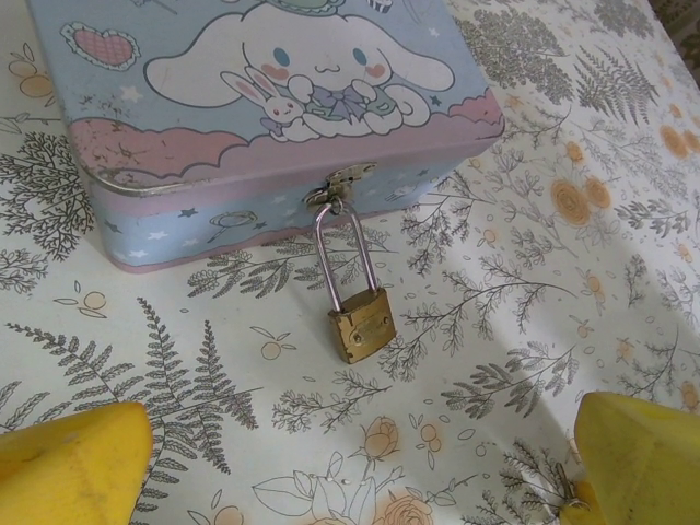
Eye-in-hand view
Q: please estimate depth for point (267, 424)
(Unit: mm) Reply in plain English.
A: The range from the camera to point (267, 424) is 178 mm.
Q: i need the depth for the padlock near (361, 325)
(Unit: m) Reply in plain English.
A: Relative to the camera, the padlock near (361, 325) sits at a depth of 0.192 m.
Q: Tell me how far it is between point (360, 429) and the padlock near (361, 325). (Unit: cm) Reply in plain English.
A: Point (360, 429) and the padlock near (361, 325) are 4.8 cm apart.
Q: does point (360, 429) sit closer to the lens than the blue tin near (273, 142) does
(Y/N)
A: N
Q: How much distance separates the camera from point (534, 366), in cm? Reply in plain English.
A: Seen from the camera, point (534, 366) lies at a depth of 25.1 cm.
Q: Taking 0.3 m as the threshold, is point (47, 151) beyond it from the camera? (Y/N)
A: N
